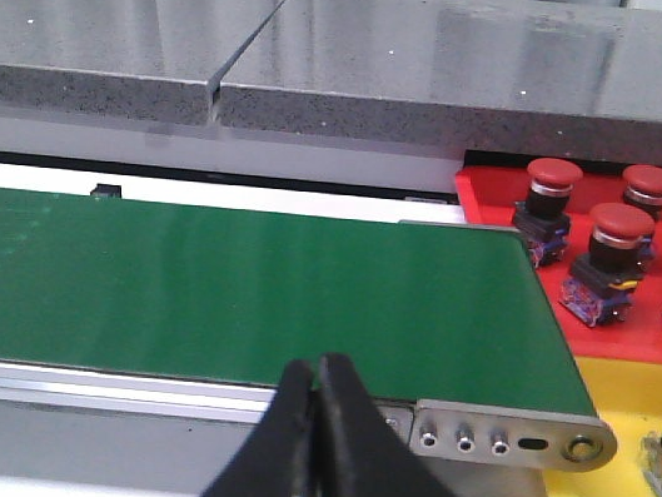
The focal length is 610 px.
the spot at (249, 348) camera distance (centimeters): 27.6
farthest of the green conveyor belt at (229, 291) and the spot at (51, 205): spot at (51, 205)
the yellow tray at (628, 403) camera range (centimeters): 35.4
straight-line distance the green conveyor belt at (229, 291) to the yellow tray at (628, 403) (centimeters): 23.1
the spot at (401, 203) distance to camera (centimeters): 56.3
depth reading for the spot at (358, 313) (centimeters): 30.5
